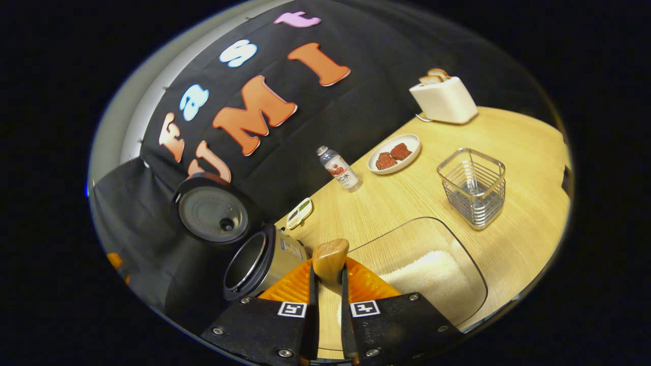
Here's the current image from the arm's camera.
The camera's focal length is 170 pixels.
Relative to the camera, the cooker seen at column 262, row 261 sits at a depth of 26.0 cm.
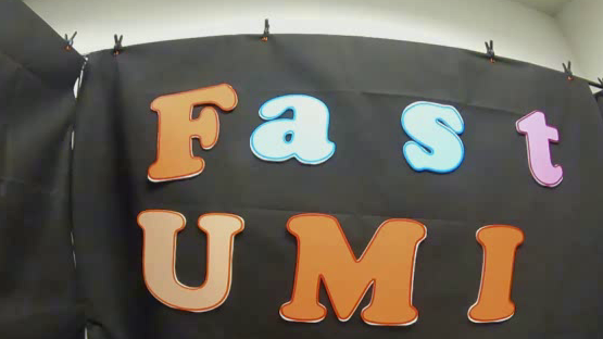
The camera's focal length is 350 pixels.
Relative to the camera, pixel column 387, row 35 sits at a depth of 103.3 cm.
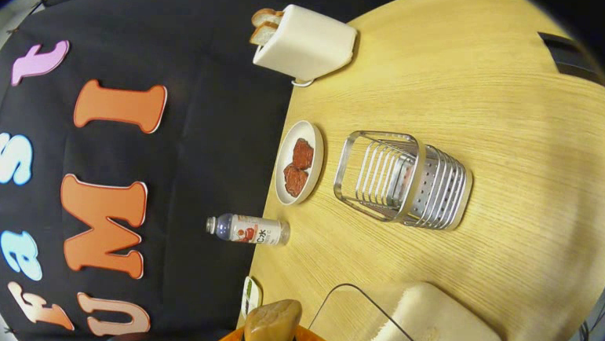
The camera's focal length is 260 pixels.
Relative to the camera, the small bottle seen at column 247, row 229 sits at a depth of 49.9 cm.
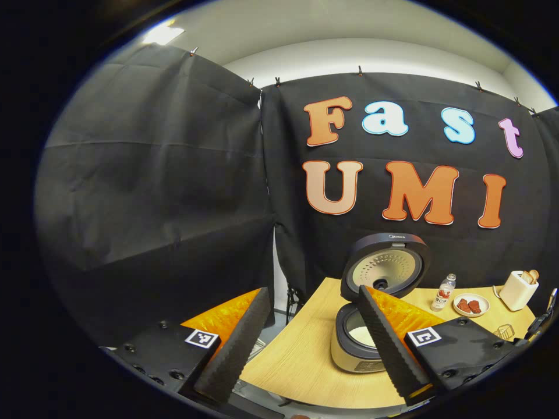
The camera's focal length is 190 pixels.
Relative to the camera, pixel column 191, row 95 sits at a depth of 56.9 cm.
